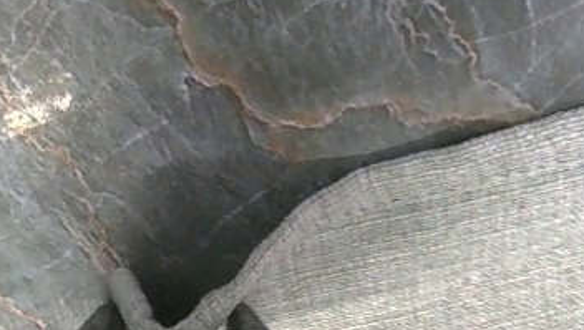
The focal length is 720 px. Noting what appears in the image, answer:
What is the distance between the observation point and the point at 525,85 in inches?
5.00

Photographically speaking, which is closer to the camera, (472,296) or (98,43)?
(98,43)

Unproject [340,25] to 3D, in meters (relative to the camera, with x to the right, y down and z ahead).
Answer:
(0.007, -0.022, 0.118)

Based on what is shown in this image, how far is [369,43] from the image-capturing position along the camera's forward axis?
0.120m

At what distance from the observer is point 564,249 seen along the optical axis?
0.478 feet

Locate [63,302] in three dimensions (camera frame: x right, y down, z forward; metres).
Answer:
(-0.047, 0.028, 0.142)

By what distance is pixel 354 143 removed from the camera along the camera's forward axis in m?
0.129

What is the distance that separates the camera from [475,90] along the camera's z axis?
126 mm

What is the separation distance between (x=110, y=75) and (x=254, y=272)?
0.153 ft

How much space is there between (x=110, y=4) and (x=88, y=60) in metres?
0.010

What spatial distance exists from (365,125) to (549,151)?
33mm

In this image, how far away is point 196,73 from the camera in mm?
119

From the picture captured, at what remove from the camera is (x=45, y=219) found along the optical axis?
13.1 cm

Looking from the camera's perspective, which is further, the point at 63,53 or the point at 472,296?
the point at 472,296

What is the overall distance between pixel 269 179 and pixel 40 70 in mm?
44

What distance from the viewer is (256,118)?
4.90 inches

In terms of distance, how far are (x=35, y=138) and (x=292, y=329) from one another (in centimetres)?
6.6

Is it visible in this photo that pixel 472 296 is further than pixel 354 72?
Yes

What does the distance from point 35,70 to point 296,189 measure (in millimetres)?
51

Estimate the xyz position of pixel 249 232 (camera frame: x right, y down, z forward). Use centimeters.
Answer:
(-0.8, 1.3, 13.7)

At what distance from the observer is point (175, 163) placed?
0.128m
